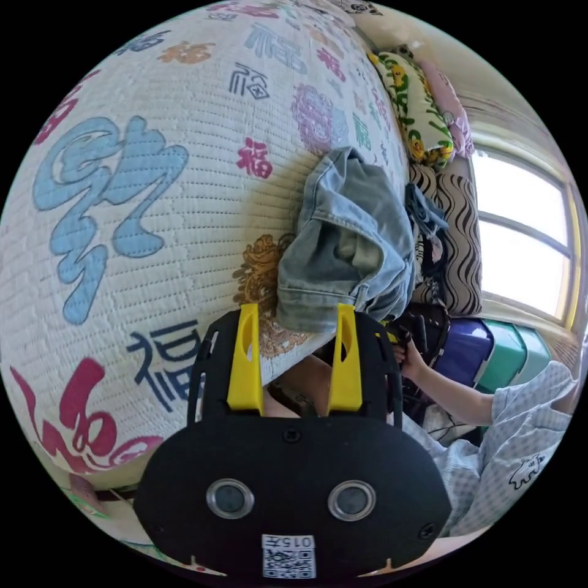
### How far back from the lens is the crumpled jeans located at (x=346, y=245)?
approx. 16.3 cm

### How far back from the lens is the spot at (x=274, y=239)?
approx. 16.5 cm

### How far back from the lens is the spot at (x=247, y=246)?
approx. 14.4 cm

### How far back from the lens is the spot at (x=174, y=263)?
approx. 10.1 cm

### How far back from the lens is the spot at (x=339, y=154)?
approx. 16.8 cm

